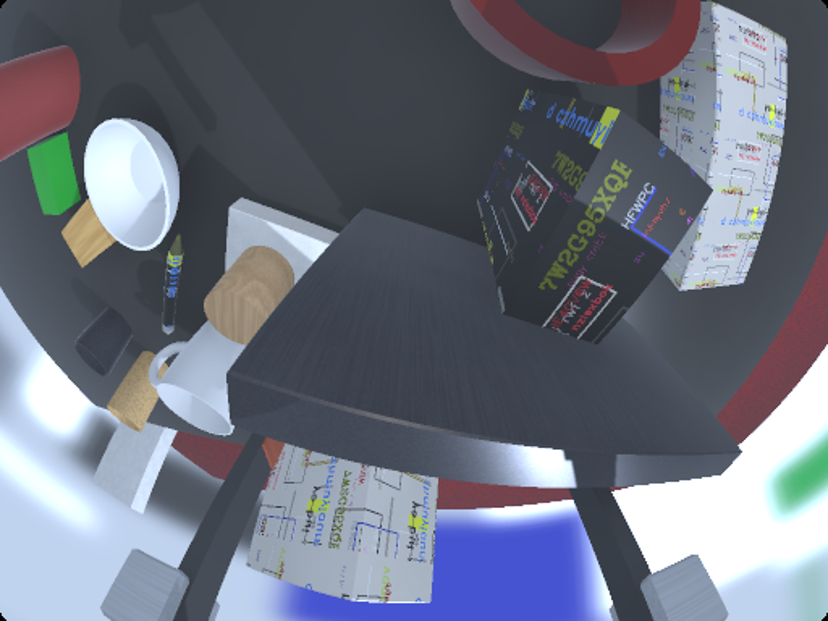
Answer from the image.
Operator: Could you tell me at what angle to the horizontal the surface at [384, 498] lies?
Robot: about 90 deg
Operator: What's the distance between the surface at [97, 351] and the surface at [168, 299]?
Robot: about 5.5 inches
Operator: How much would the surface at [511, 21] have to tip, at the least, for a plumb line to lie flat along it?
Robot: about 90 deg
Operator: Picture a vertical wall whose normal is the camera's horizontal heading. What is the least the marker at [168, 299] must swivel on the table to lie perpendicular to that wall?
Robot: about 32 deg
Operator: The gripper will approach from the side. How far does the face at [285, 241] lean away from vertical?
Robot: about 90 deg
